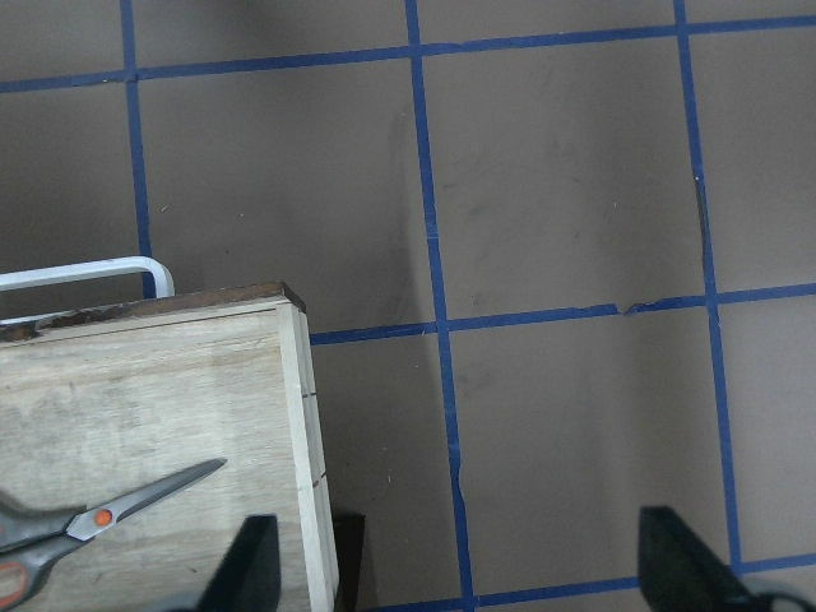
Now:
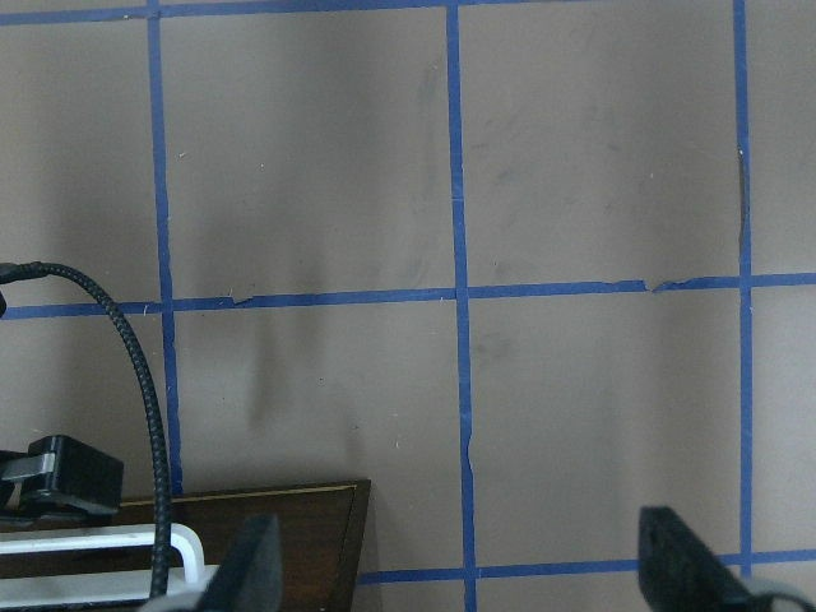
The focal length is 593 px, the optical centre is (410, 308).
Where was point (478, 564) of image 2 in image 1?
[476, 592]
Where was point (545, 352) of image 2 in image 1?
[526, 379]
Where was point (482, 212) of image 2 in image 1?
[457, 247]
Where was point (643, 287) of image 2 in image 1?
[615, 310]
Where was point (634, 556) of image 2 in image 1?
[630, 572]
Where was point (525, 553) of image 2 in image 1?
[522, 580]
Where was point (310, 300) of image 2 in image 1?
hidden
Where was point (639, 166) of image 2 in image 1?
[602, 196]
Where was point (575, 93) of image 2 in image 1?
[537, 131]
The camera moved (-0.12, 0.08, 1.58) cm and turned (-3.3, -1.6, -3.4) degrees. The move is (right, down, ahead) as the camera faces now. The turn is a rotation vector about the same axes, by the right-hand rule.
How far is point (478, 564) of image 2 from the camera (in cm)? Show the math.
In image 1: (476, 592)
Lens distortion: small
Corrected for the turn = (476, 592) rotated by (3.3, 1.6, 3.4) degrees = (475, 556)
Parallax in y = 556 - 564 = -8 px, too small to triangulate
Depth by eye: about 50.7 cm
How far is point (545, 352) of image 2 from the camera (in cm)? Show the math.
In image 1: (526, 379)
Lens distortion: small
Corrected for the turn = (526, 379) rotated by (3.3, 1.6, 3.4) degrees = (539, 352)
Parallax in x = 539 - 545 = -6 px, too small to triangulate
Depth by eye: about 49.8 cm
